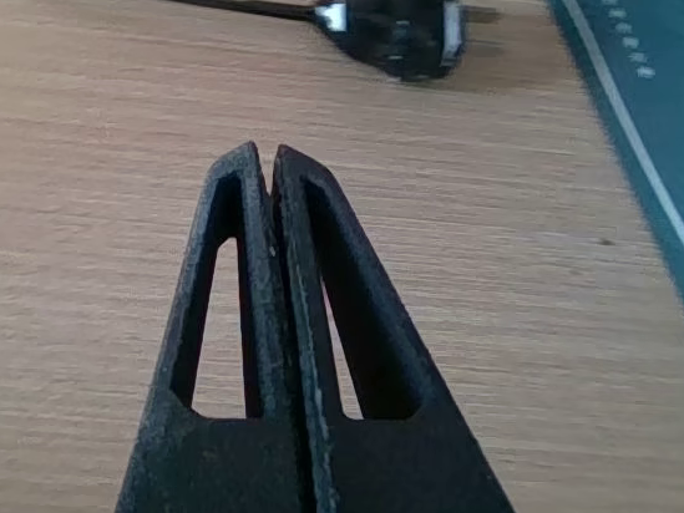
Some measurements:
> What's the depth to the spot at pixel (489, 52), in cm?
approximately 27.0 centimeters
> Given 9.2 centimeters, is the spot at pixel (11, 318) nearer the camera than that?
nope
> How far does the spot at pixel (420, 130) lie from the point of view of this shot, in cm?
approximately 25.2 centimeters
> How far from the camera would you say the spot at pixel (492, 304) is, in cm?
approximately 23.6 centimeters
> At what distance from the camera does the spot at pixel (275, 82) appear, in cm?
approximately 24.6 centimeters
